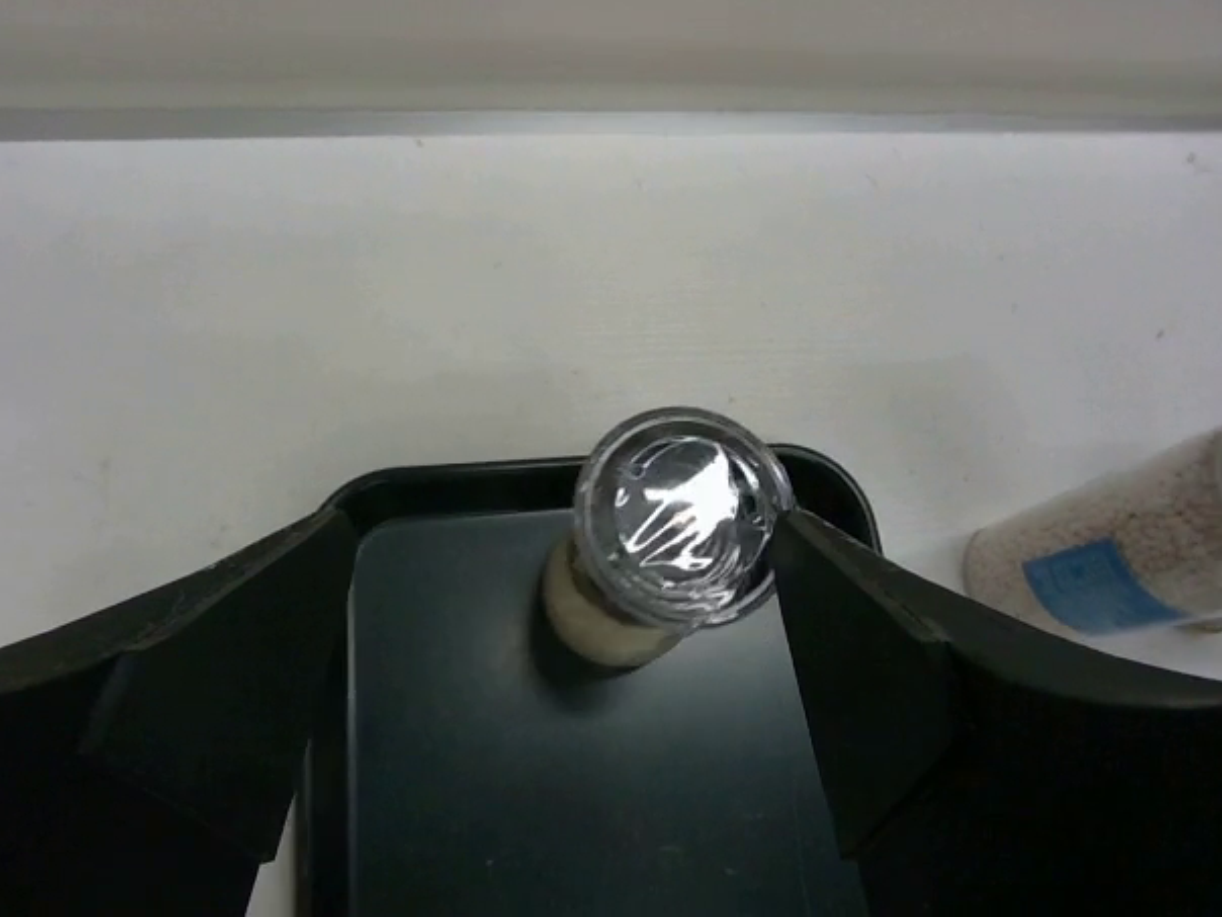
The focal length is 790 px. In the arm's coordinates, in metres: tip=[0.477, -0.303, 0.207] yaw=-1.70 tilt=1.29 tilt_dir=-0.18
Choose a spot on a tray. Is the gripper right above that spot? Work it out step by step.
Tray: at (492, 774)
Spot straight below the gripper: (500, 666)
Gap right in the image ≈ -0.002 m
Gap up in the image ≈ -0.041 m
Image right, in the arm's axes = (cos(yaw), sin(yaw)) = (cos(-1.70), sin(-1.70)) = (-0.129, -0.992)
Image up, in the arm's axes = (-sin(yaw), cos(yaw)) = (0.992, -0.129)
Move = gap right * image right + gap up * image up = -0.002 * (-0.129, -0.992) + (-0.041) * (0.992, -0.129) = (-0.040, 0.007) m
New position = tip + move = (0.477, -0.303) + (-0.040, 0.007) = (0.437, -0.296) m
Length of the move = sqrt((-0.040)^2 + 0.007^2) = 0.041 m
Lined up (within 0.02 m)? 0.041 >= 0.02, so no
